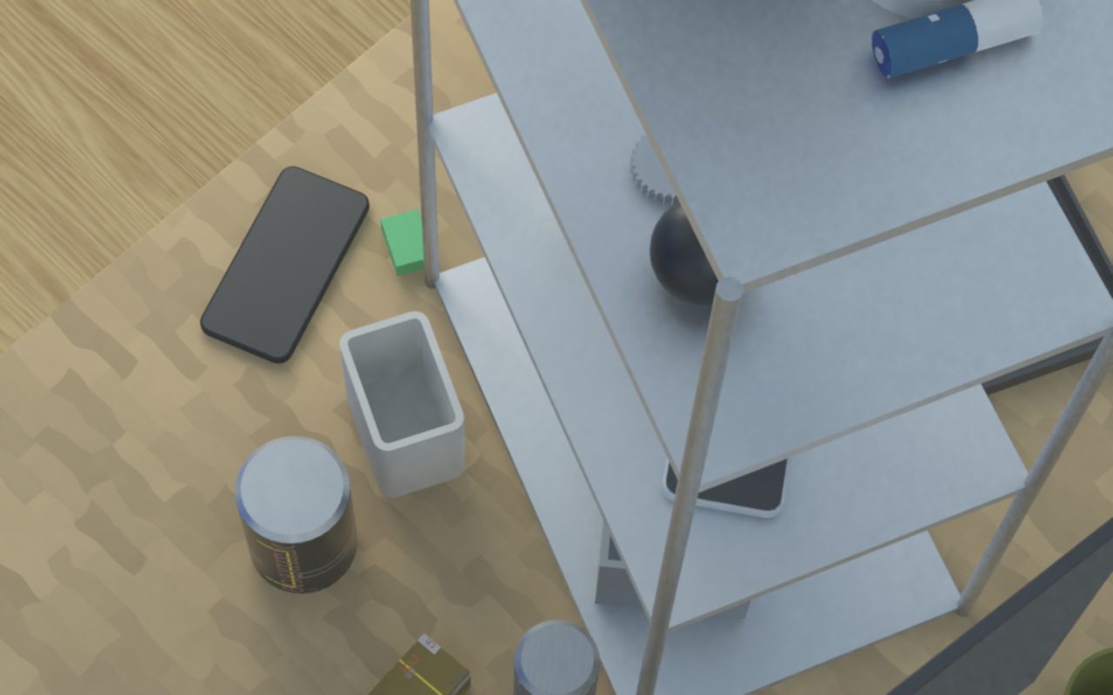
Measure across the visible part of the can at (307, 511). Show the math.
Physical span ≈ 7.1 cm
Opposite edges: (243, 528), (351, 501)
Apparent span = √((351 − 243)² + (528 − 501)²) = 111 px
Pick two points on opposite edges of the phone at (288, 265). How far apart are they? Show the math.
Physical span ≈ 7.1 cm
Opposite edges: (242, 241), (328, 286)
Apparent span = √((328 − 242)² + (286 − 241)²) = 97 px
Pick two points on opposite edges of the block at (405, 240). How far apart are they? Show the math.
Physical span ≈ 4.5 cm
Opposite edges: (398, 214), (414, 271)
Apparent span = √((414 − 398)² + (271 − 214)²) = 59 px
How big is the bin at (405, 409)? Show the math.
Physical span ≈ 12.2 cm
Opposite edges: (375, 322), (432, 484)
Apparent span = √((432 − 375)² + (484 − 322)²) = 172 px
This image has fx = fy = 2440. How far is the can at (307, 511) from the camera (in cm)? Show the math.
Distance from the camera = focal length × physical span / apparent span = 2440 × 7.1 / 111 = 156.1 cm
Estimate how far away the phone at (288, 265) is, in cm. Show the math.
Distance from the camera = focal length × physical span / apparent span = 2440 × 7.1 / 97 = 178.6 cm
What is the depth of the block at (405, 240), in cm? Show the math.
Distance from the camera = focal length × physical span / apparent span = 2440 × 4.5 / 59 = 186.1 cm
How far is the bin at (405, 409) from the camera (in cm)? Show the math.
Distance from the camera = focal length × physical span / apparent span = 2440 × 12.2 / 172 = 173.1 cm
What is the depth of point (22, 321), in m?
2.676
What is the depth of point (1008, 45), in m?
1.043
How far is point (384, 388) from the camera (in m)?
1.720
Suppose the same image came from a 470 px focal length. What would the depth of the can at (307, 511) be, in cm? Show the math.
Distance from the camera = focal length × physical span / apparent span = 470 × 7.1 / 111 = 30.1 cm
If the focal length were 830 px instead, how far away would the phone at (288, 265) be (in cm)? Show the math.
Distance from the camera = focal length × physical span / apparent span = 830 × 7.1 / 97 = 60.8 cm
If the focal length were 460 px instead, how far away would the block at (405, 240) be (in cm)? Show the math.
Distance from the camera = focal length × physical span / apparent span = 460 × 4.5 / 59 = 35.1 cm
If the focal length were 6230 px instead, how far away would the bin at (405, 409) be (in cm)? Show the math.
Distance from the camera = focal length × physical span / apparent span = 6230 × 12.2 / 172 = 441.9 cm
